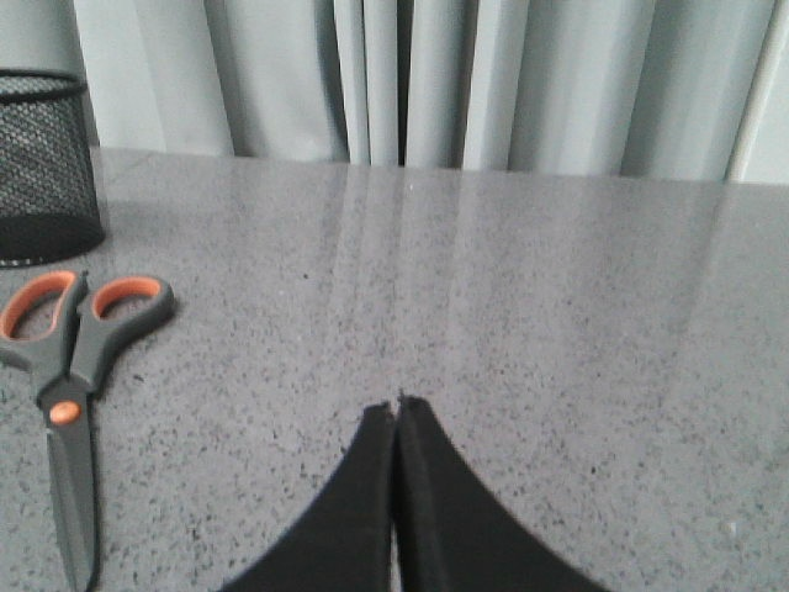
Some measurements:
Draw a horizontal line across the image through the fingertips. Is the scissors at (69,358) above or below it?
above
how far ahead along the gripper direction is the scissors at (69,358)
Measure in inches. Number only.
5.5
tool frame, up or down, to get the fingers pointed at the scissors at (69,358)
down
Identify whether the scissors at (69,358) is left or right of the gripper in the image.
left
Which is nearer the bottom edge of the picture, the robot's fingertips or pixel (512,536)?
pixel (512,536)
